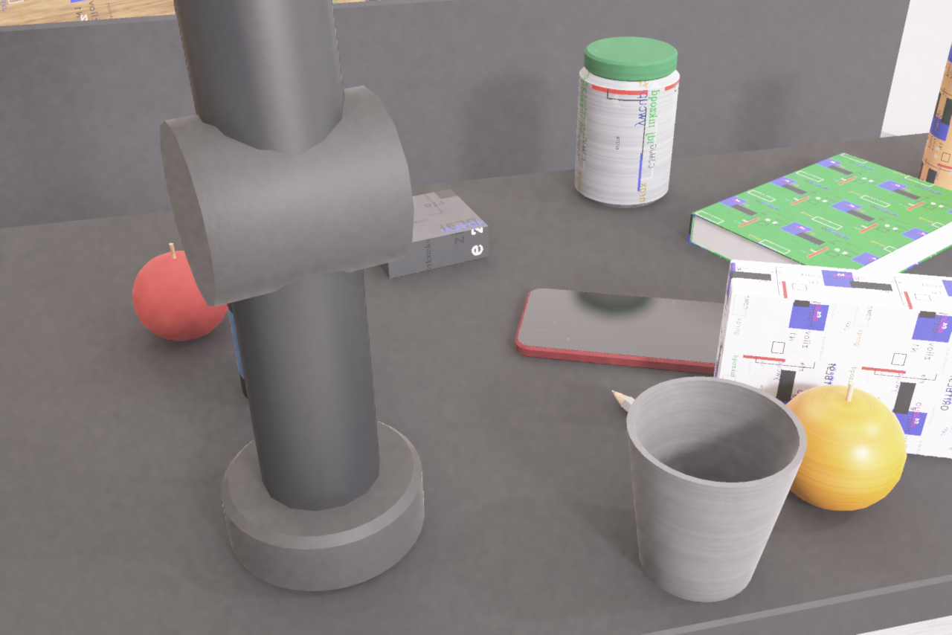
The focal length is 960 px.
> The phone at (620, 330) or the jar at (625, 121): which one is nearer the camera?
The phone
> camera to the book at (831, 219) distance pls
71.6 cm
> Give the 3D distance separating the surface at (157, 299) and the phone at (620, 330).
29.4 cm
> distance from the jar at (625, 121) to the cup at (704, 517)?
41.9 cm
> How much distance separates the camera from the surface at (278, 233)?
35.8 cm
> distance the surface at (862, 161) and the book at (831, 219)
12.3 cm
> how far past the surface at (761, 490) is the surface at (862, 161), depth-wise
41.3 cm
